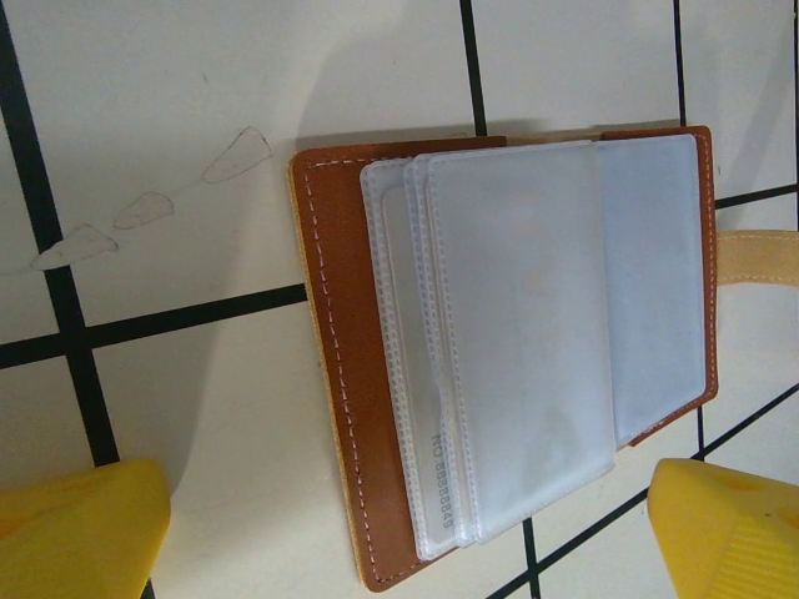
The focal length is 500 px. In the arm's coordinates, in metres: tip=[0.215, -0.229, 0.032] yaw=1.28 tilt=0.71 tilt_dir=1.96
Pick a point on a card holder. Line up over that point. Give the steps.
Card holder: at (335, 374)
Going straight down, the gripper lands at: (351, 450)
Error right in the picture ≈ -0.004 m
Error up in the picture ≈ 0.018 m
Picture right, in the arm's axes = (cos(yaw), sin(yaw)) = (cos(1.28), sin(1.28)) = (0.287, 0.958)
Picture up, in the arm's axes = (-sin(yaw), cos(yaw)) = (-0.958, 0.287)
Move = error right × picture right + error up × picture up = -0.004 × (0.287, 0.958) + 0.018 × (-0.958, 0.287) = (-0.018, 0.001) m
Goal = tip + move = (0.215, -0.229) + (-0.018, 0.001) = (0.197, -0.228) m
Distance to move = √((-0.018)² + 0.001²) = 0.018 m
Lined up to begin with (within 0.02 m)? 0.018 < 0.02, so yes
